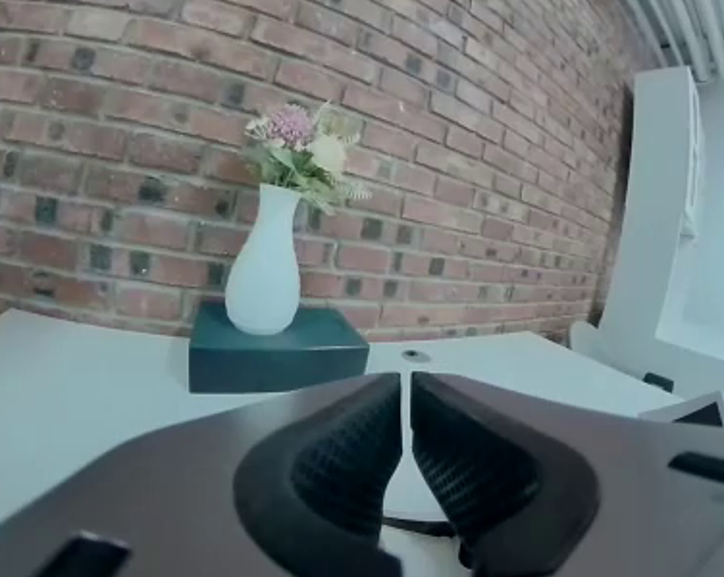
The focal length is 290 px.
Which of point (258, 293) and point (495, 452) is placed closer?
point (495, 452)

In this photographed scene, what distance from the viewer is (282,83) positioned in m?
0.417

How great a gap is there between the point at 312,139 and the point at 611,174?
133.8 cm

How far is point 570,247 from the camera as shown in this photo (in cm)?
90.9

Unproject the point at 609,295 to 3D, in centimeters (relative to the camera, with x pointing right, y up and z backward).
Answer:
(106.8, -7.2, -101.8)

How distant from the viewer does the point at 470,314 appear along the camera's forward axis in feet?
2.503

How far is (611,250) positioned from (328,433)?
62.30 inches

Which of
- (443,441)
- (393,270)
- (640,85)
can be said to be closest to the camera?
(443,441)

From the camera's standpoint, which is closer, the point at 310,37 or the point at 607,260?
the point at 310,37

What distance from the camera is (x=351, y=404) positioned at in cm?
8.8

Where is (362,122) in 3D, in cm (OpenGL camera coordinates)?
(-0.5, 31.2, -49.3)

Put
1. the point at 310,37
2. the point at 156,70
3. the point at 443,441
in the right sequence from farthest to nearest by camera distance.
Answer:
the point at 310,37, the point at 156,70, the point at 443,441

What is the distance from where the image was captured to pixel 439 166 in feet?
1.929

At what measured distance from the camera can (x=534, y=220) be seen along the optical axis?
776 millimetres

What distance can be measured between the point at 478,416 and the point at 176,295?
523 millimetres

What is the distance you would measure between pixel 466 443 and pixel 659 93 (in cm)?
164.7

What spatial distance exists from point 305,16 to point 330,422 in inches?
23.84

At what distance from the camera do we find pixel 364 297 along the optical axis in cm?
61.1

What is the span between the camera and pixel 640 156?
836 mm

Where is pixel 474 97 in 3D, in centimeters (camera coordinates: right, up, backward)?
(26.3, 45.5, -56.6)

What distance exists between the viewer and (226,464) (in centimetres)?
5.7

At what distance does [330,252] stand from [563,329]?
3.407 feet

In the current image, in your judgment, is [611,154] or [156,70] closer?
[156,70]
